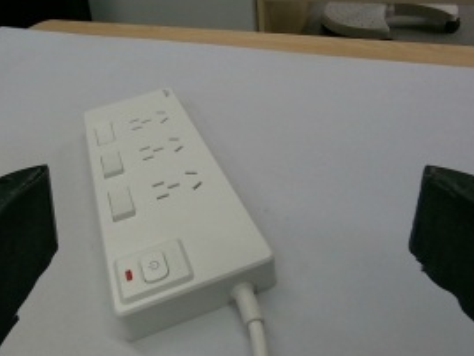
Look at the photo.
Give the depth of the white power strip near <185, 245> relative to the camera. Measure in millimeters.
That's 210 millimeters.
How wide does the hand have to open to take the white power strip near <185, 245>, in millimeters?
My estimate is 83 millimeters.
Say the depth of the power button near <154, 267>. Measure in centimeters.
The depth is 20 centimeters.
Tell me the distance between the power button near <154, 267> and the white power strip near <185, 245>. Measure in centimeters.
Around 2 centimeters, point to point.
